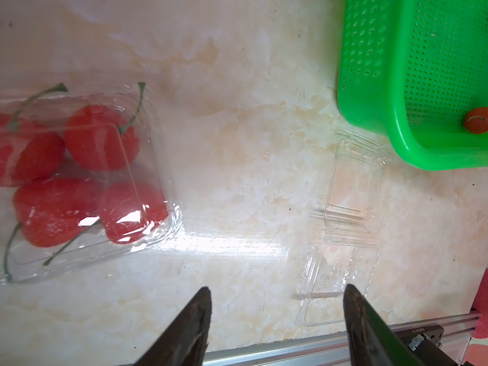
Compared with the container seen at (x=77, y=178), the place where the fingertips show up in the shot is lower.
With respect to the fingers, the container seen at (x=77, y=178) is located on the left.
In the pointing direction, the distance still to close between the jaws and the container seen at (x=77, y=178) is 5.1 centimetres.
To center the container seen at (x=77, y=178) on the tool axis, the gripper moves 12.2 centimetres to the left and 3.2 centimetres up.
